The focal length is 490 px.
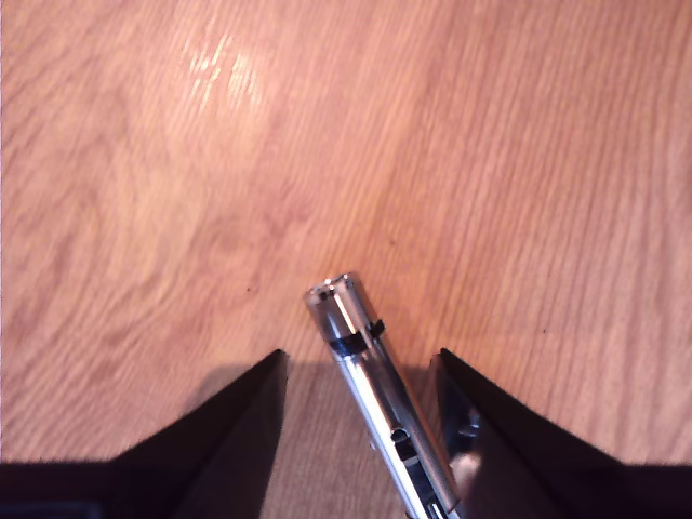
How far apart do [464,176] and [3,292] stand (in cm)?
13.5

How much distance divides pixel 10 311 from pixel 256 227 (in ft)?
0.230

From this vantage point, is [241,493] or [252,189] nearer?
[241,493]

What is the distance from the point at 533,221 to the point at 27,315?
0.493ft

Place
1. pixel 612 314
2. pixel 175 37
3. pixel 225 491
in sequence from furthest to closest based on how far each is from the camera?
pixel 612 314 > pixel 175 37 > pixel 225 491

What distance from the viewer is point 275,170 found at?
0.143 metres

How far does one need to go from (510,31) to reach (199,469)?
0.477ft

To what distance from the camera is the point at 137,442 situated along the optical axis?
14.2 cm

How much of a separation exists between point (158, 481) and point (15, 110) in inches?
4.56

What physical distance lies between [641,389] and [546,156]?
0.279 ft

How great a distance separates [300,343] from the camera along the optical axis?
0.483 feet

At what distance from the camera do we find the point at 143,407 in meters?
0.142

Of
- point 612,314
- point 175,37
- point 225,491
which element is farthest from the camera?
point 612,314

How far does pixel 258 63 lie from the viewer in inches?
5.53

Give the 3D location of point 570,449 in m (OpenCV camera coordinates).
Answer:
(0.036, 0.032, 0.082)

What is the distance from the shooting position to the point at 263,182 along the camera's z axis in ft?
0.468

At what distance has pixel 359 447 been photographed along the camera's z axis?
152mm

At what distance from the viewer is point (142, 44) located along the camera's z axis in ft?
0.445

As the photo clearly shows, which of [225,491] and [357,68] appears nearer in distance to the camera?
[225,491]

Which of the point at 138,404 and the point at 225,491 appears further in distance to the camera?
the point at 138,404

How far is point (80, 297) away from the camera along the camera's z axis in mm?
137

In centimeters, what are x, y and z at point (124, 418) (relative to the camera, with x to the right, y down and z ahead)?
(-6.5, 4.6, 14.1)

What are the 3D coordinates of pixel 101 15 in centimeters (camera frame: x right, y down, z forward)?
(-6.8, -6.6, 13.4)
